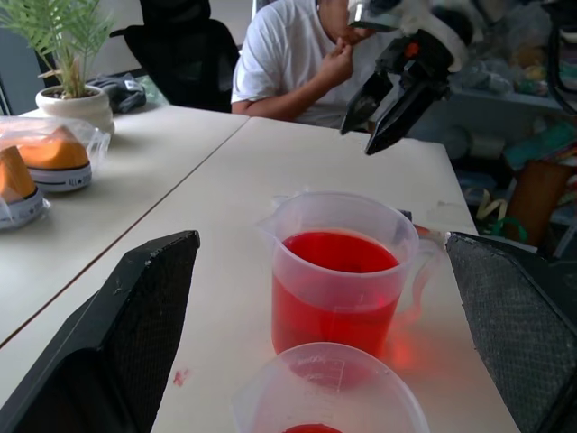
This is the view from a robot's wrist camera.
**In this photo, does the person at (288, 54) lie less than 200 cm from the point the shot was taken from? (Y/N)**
Y

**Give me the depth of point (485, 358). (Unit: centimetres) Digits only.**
8.2

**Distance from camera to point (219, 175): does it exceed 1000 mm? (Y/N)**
N

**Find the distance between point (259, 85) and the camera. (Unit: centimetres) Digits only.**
92.2

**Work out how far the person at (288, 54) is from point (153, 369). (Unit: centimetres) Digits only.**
96.2

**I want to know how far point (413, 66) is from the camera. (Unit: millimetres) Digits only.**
290

